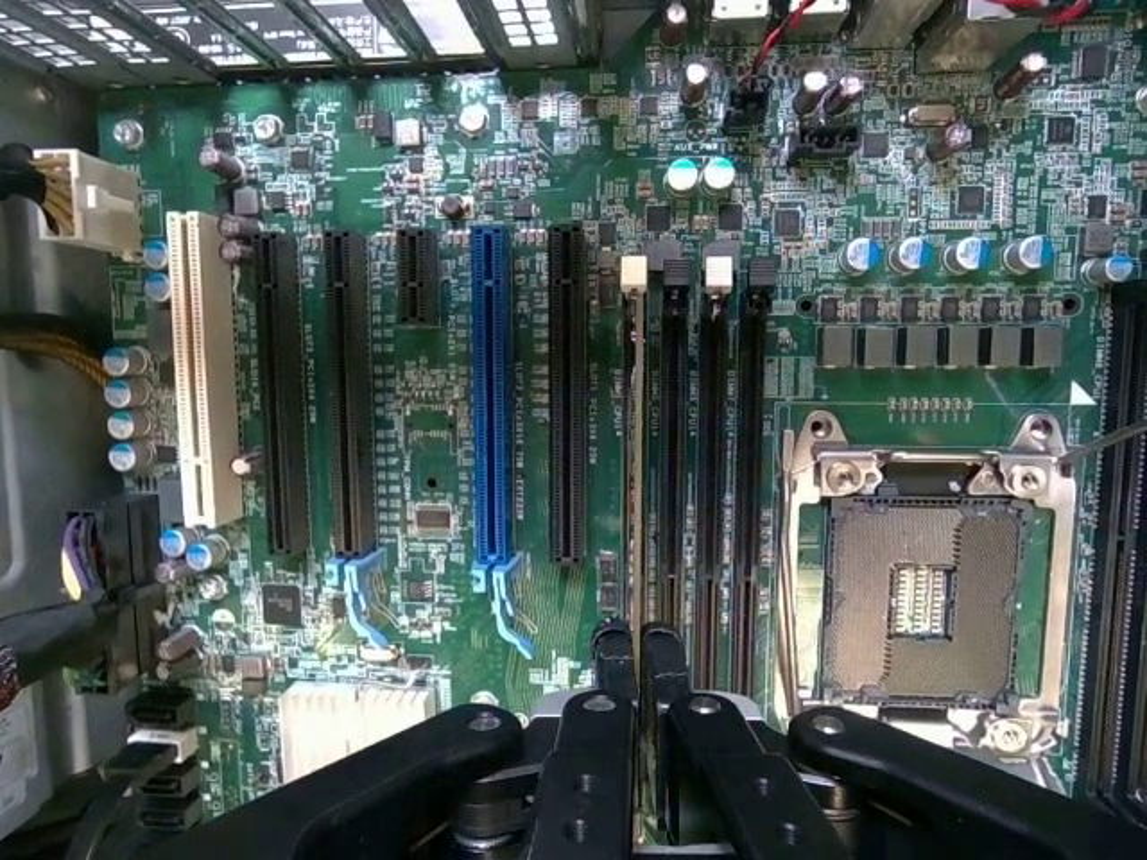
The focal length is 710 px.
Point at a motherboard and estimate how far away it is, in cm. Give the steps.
Position in the image: (527, 357)
Edges: (115, 422), (1105, 397)
Apparent span = sqrt((1105 - 115)^2 + (422 - 397)^2) = 990 px
Real span: about 27.1 cm
Distance = focal length * real span / apparent span = 710 * 27.1 / 990 = 19.4 cm
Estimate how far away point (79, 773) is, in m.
0.21
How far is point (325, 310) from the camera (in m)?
0.20
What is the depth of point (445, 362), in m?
0.20
